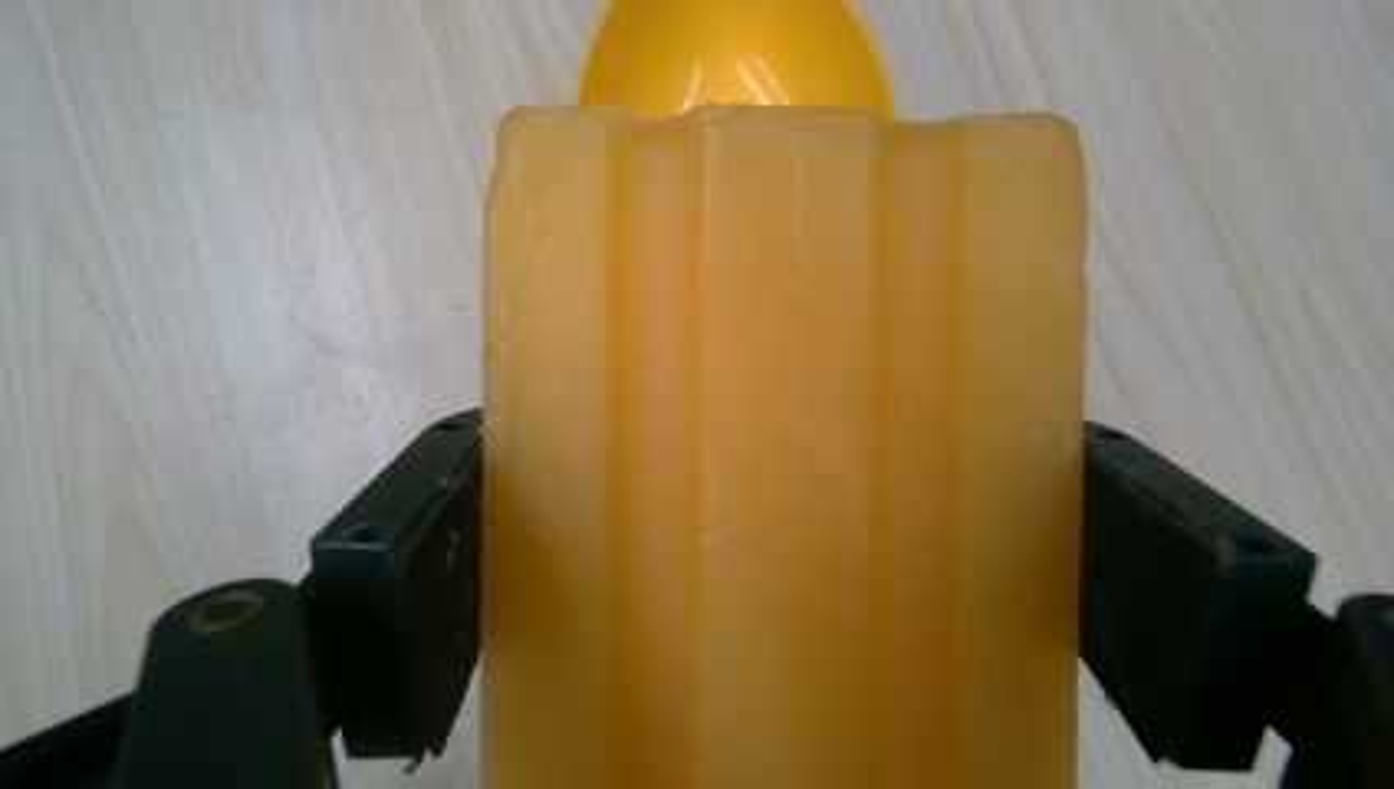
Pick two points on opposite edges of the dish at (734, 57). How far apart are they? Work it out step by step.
Real size ≈ 7.1 cm
Opposite edges: (586, 57), (879, 57)
Size in the image = 879 - 586 = 293 px
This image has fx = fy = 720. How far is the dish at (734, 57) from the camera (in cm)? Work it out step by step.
Depth = focal length × real size / size in the image = 720 × 7.1 / 293 = 17.4 cm
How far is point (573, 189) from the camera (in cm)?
7.7
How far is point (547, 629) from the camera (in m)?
0.079
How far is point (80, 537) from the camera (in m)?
0.195
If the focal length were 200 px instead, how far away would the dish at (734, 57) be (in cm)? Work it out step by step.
Depth = focal length × real size / size in the image = 200 × 7.1 / 293 = 4.8 cm
